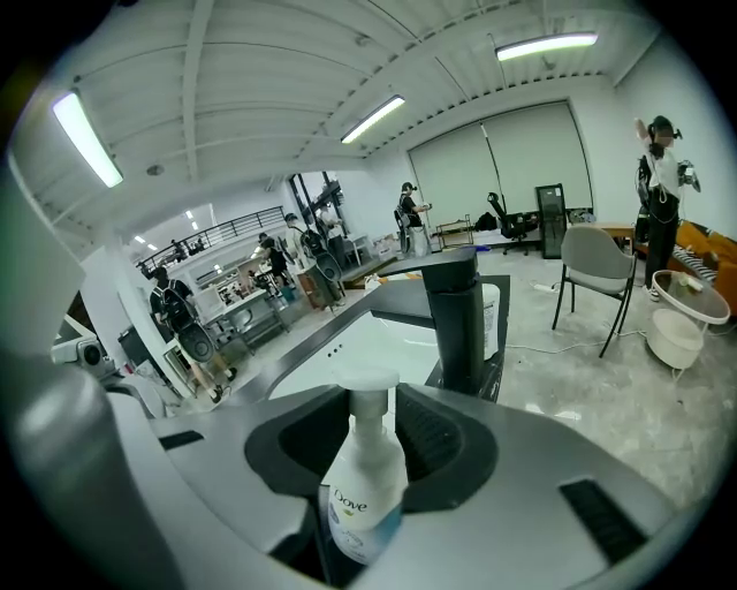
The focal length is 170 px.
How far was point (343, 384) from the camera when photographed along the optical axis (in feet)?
0.331

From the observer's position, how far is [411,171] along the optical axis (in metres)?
3.510

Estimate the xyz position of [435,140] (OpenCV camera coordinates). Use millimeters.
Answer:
(1383, -3461, 2905)

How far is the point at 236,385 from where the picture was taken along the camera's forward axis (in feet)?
5.560

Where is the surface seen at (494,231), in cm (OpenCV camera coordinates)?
(245.9, -135.7, 296.7)

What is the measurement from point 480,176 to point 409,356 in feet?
13.591

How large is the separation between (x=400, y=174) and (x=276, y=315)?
4054 mm

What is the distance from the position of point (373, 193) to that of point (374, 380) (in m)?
5.008

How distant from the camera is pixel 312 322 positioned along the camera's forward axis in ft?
8.892

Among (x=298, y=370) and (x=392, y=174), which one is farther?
(x=392, y=174)

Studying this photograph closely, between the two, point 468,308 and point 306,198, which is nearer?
point 468,308

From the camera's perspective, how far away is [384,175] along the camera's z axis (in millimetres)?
3834

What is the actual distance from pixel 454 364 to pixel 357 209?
5285 millimetres

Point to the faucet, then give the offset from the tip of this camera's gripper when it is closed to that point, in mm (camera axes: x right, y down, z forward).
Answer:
[460, 317], offset (92, -34, 53)

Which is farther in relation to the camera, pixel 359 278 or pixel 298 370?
pixel 359 278

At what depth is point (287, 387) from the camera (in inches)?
14.67

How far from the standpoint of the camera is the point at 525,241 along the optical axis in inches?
99.21

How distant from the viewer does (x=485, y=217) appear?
307.1 cm
